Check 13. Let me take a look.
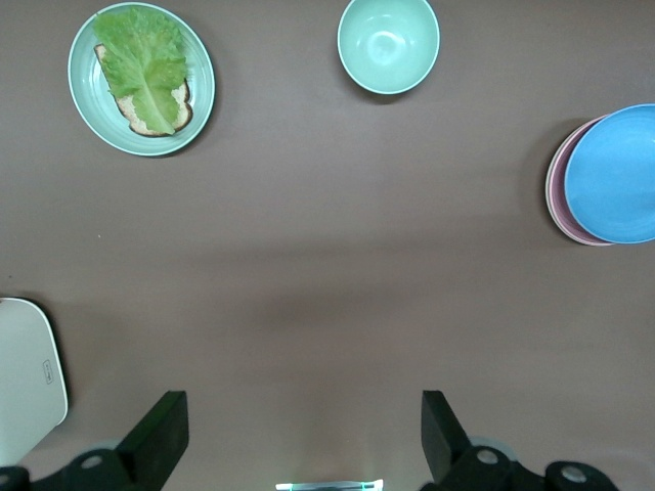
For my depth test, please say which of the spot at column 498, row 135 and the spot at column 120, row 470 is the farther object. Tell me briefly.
the spot at column 498, row 135

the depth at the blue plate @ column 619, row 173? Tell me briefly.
About 60.2 cm from the camera.

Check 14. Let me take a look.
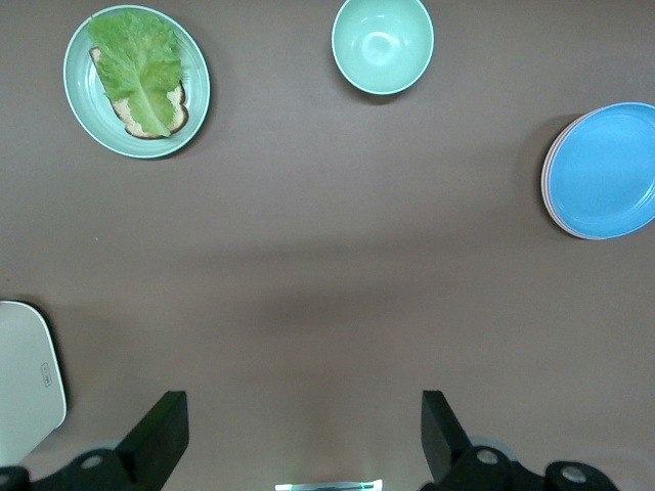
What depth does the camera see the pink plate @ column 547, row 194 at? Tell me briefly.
59.7 cm or so.

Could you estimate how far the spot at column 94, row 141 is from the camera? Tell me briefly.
I'd estimate 58.5 cm.

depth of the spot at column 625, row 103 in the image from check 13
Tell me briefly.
Roughly 59.2 cm from the viewpoint.

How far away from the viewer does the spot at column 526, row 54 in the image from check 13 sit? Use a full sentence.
The spot at column 526, row 54 in the image from check 13 sits about 57.2 cm away.

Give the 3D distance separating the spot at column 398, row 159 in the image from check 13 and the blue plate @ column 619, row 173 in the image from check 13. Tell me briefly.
About 34.1 cm, straight-line.

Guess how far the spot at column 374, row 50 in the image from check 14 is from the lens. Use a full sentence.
The camera is 55.4 cm from the spot at column 374, row 50 in the image from check 14.

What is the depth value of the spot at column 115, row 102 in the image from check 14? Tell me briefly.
About 55.6 cm.

